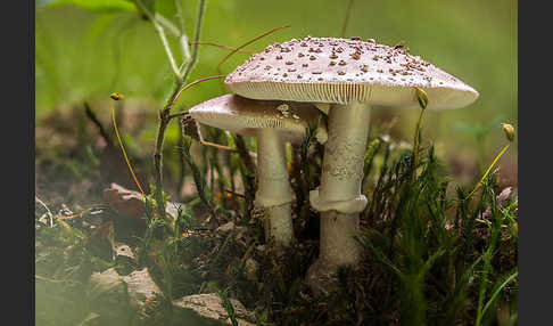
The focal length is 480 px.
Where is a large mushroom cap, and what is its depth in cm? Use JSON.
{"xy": [346, 75], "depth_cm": 15.5}
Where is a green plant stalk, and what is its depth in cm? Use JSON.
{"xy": [417, 141], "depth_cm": 18.0}
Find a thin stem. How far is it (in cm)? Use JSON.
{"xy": [125, 152], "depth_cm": 20.2}
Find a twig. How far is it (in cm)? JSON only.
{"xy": [98, 124], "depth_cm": 23.7}
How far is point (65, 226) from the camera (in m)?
0.20
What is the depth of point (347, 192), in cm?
19.2
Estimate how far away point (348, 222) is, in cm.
19.6
